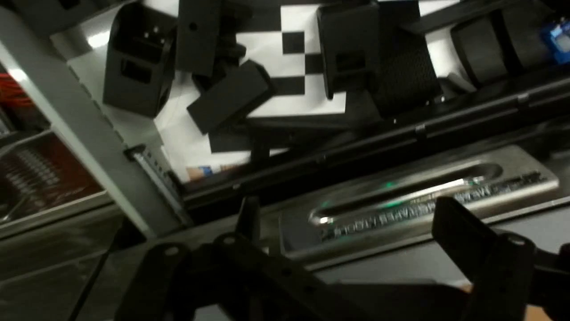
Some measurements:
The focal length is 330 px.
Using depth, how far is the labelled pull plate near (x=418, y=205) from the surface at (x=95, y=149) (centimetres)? 29.2 cm
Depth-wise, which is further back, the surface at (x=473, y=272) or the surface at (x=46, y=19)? the surface at (x=46, y=19)
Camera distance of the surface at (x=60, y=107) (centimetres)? 28.3 cm
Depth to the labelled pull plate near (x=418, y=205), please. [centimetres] 24.7 cm
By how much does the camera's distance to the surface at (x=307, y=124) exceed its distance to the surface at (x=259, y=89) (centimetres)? 6.1 cm
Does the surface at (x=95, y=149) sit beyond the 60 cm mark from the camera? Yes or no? no
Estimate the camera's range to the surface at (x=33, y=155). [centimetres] 89.4 cm
